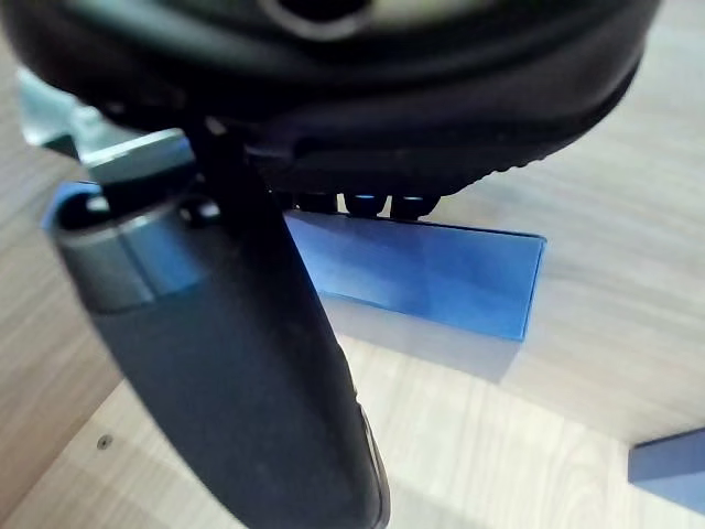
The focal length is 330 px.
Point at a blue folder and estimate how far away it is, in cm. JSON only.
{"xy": [441, 276], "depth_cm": 10.9}
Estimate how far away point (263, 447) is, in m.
0.07
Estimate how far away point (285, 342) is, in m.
0.06
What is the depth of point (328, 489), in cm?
7.7
